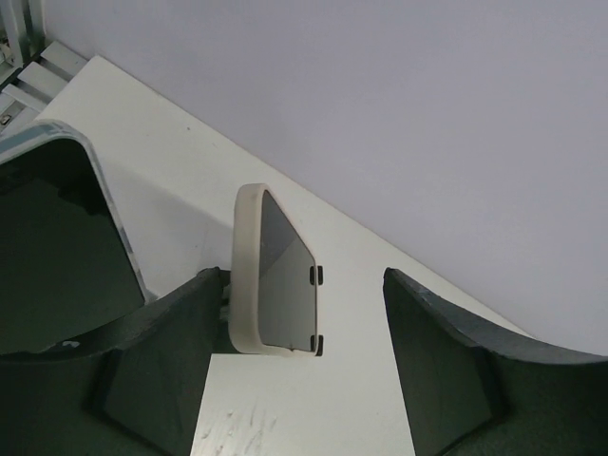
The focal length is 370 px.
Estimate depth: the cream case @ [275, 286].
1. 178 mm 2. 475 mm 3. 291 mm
1.
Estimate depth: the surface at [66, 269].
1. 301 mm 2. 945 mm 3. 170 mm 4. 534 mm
3.
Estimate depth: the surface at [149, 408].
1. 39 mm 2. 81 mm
2.
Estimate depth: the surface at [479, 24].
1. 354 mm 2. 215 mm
2.
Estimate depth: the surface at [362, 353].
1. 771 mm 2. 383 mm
2.
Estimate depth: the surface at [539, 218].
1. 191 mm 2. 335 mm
2.
